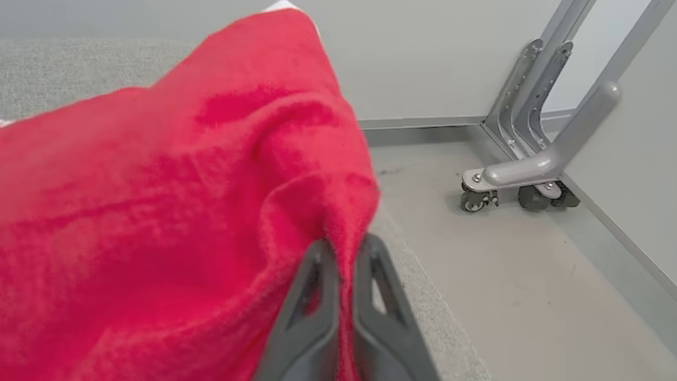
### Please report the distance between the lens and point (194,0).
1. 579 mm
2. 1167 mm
1

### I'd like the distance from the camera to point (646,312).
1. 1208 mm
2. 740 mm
2

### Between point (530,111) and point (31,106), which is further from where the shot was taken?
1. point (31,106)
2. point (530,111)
2

